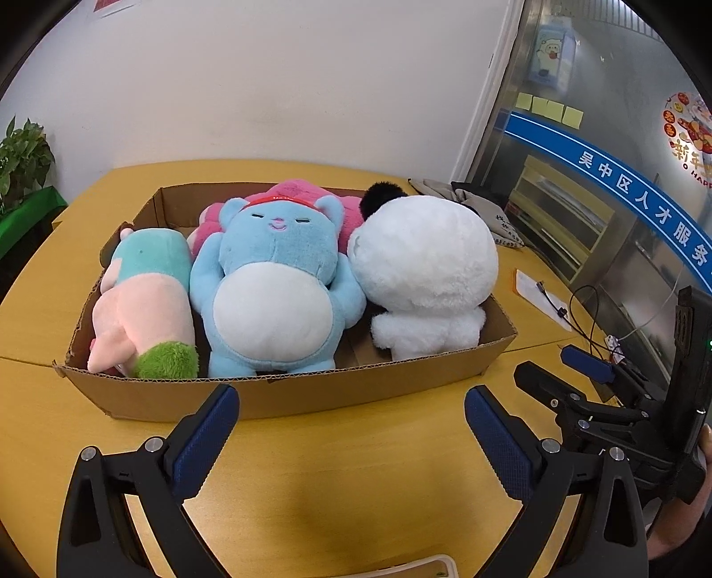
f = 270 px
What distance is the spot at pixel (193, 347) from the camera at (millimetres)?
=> about 202 mm
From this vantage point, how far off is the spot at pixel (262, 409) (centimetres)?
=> about 20.7 cm
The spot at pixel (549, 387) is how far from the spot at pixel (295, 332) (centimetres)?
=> about 18.4 cm
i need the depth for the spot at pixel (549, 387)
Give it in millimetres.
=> about 125 mm
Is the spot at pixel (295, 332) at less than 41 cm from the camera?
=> yes
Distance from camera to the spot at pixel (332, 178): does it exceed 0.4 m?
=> yes
